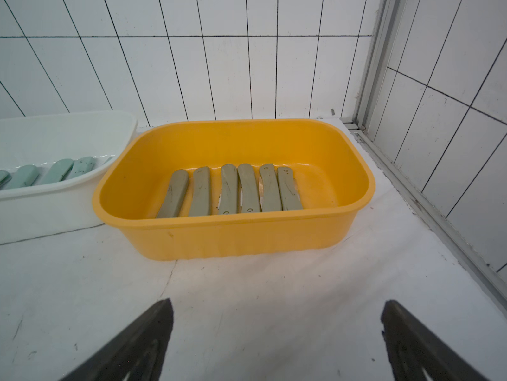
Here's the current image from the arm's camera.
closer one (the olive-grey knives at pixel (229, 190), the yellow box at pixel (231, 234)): The yellow box.
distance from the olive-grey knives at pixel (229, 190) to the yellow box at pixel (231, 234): 0.089 metres.
